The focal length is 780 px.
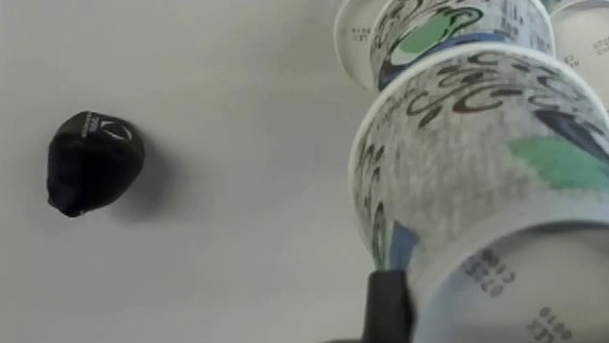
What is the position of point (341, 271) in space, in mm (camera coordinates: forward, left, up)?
(565, -27, -72)

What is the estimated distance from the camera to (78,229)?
0.580 m

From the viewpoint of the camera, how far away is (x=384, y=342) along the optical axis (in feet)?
0.428

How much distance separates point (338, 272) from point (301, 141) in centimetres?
10.4

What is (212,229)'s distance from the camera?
564 millimetres

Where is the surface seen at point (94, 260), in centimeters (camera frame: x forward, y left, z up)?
(59.1, 15.1, -6.6)

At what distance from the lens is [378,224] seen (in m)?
0.188

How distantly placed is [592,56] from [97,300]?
407 millimetres

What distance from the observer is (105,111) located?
535mm

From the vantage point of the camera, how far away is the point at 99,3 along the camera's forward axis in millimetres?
504

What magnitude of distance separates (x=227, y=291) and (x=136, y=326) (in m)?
0.081

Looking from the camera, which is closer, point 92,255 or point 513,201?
point 513,201

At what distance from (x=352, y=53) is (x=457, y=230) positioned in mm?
237

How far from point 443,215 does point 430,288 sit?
0.017 m

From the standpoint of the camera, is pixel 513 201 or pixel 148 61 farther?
pixel 148 61

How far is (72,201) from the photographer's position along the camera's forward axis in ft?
1.648

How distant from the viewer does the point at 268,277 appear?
0.576 m

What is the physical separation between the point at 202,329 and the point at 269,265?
0.081 meters

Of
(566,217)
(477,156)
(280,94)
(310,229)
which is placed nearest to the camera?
(566,217)

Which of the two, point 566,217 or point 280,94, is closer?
point 566,217

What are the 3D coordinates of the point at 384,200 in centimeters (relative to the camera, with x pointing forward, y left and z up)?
(18.6, -1.9, -0.7)

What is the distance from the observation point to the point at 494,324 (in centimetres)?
15.2

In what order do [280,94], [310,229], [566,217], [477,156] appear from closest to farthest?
[566,217] < [477,156] < [280,94] < [310,229]
